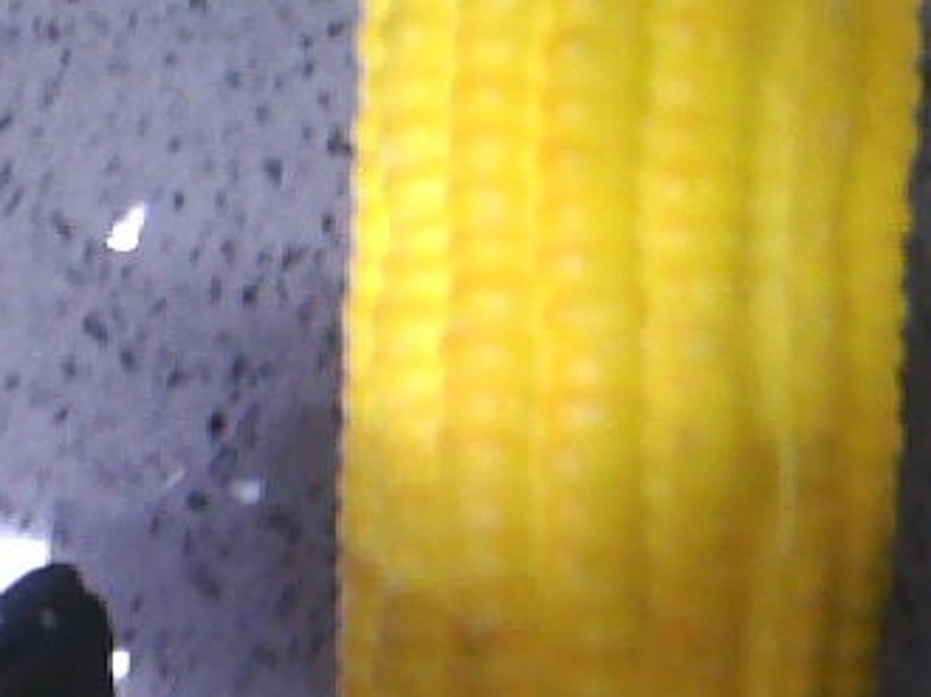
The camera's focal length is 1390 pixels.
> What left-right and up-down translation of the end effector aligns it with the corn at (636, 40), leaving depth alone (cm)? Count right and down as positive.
(0.6, -5.0)
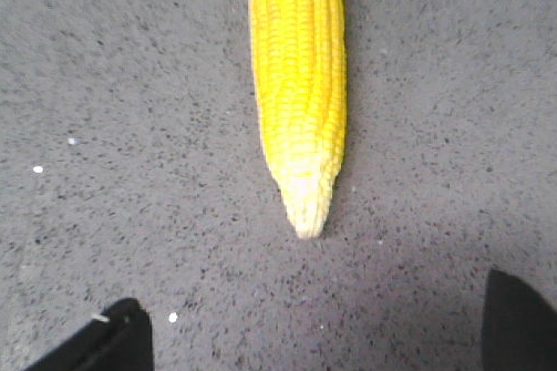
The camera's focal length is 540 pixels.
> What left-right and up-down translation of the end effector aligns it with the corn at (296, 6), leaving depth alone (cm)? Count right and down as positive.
(-1.2, -5.8)
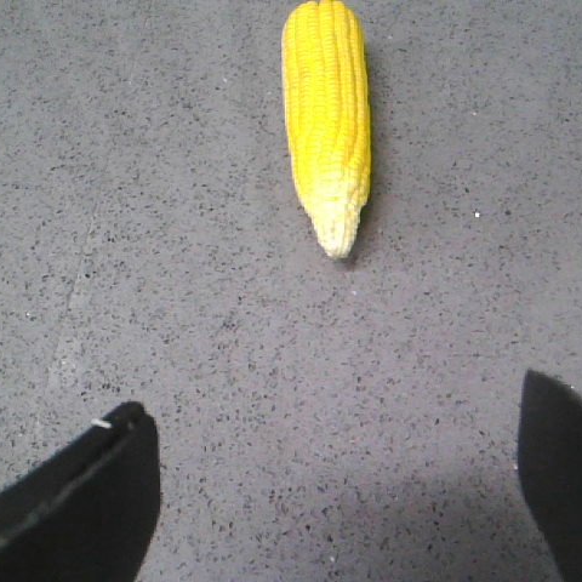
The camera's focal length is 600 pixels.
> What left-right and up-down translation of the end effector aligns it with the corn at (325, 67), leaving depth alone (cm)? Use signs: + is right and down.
(-0.8, -6.3)
